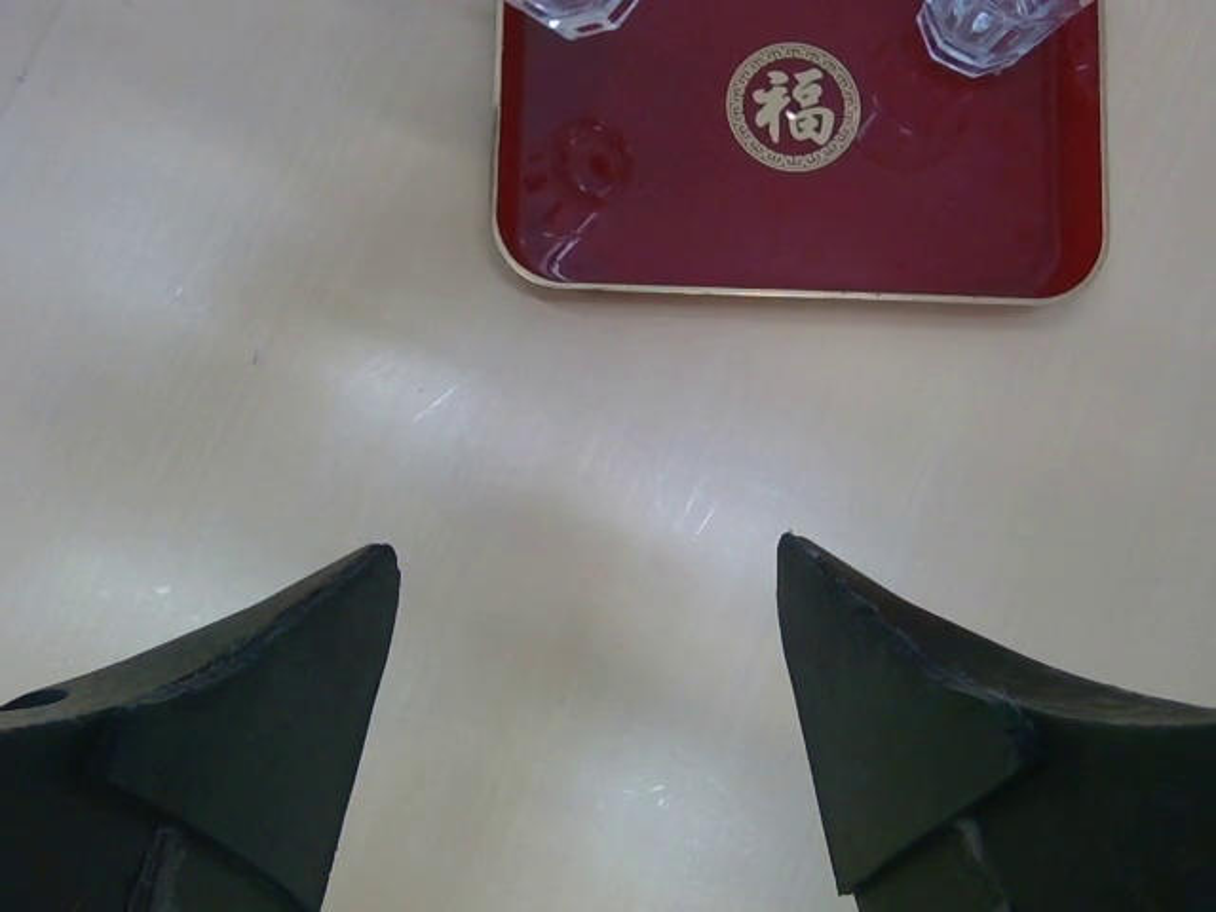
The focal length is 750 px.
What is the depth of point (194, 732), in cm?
7.7
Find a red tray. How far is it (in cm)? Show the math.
Position in the image: (918, 181)
Edges: (498, 136), (1102, 156)
Size in pixels = √((1102 - 498)² + (156 - 136)²) = 604 px
Real size ≈ 23.6 cm
Distance = focal length × real size / size in pixels = 750 × 23.6 / 604 = 29.3 cm
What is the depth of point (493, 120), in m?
0.30
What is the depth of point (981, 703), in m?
0.07
